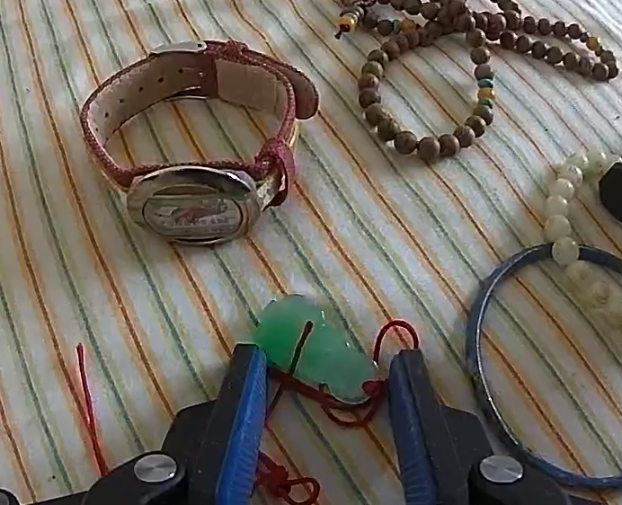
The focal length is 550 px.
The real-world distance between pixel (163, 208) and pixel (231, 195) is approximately 1.7cm.
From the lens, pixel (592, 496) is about 11.1cm away.
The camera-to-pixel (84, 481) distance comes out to 10.8cm.
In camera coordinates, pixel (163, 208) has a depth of 13.0cm.
